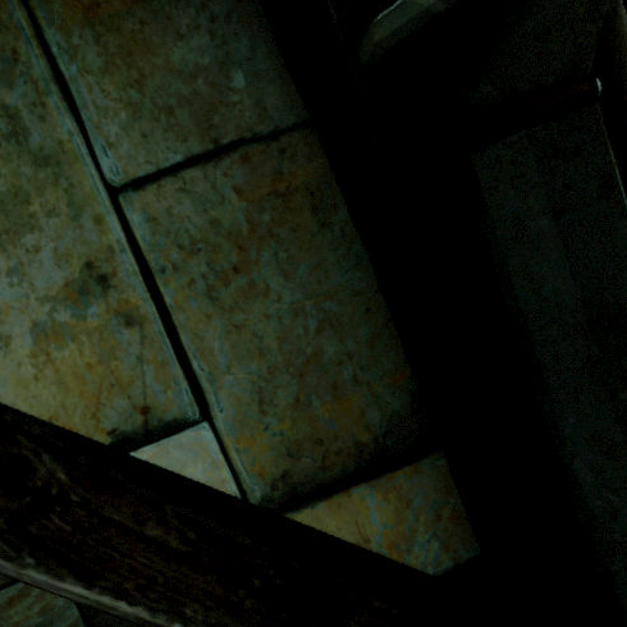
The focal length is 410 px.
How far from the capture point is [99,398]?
2.36 feet

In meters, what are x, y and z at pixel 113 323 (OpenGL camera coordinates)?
(-0.34, -0.02, -0.70)

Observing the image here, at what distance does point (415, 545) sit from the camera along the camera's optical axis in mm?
841

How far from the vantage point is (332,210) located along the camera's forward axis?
72 centimetres

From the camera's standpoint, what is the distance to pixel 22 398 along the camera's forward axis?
2.31 feet

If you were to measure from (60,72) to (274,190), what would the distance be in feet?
1.28

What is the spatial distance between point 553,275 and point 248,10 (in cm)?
64

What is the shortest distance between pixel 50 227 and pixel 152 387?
320 millimetres

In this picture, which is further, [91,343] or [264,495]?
[264,495]

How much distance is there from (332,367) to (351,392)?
0.19 ft

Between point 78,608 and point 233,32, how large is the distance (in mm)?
1782

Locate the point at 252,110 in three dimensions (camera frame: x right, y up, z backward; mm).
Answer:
(-104, 347, -673)

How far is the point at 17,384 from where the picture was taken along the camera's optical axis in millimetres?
699

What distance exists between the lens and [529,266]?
1.89 feet

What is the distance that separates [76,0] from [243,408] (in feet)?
2.41

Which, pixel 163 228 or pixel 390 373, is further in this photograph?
pixel 390 373

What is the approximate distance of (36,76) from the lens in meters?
0.62

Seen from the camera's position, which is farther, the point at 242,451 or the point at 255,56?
the point at 242,451

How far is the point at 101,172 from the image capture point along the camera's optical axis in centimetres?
66

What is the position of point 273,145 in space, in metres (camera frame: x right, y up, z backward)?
(-0.07, 0.29, -0.69)

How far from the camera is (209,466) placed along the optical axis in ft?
2.51
